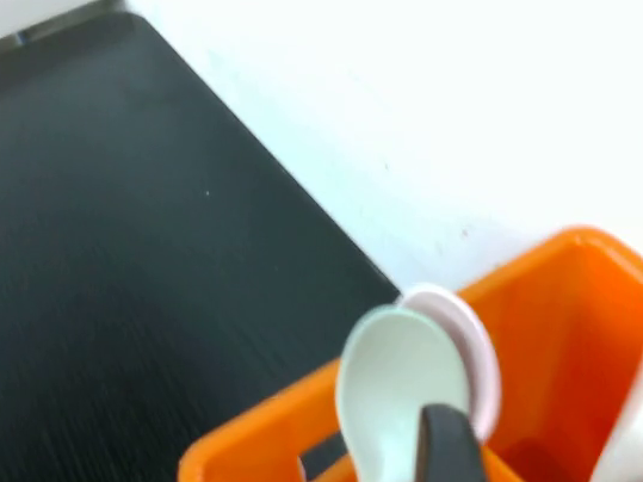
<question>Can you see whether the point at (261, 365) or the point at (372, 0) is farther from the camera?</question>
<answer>the point at (261, 365)</answer>
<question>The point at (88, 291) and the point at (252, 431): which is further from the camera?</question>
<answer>the point at (88, 291)</answer>
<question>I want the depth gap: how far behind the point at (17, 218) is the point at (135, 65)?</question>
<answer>roughly 4 inches</answer>
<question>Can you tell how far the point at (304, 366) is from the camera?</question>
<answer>roughly 14 inches</answer>
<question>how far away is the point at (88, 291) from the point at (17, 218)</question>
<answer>roughly 3 inches</answer>
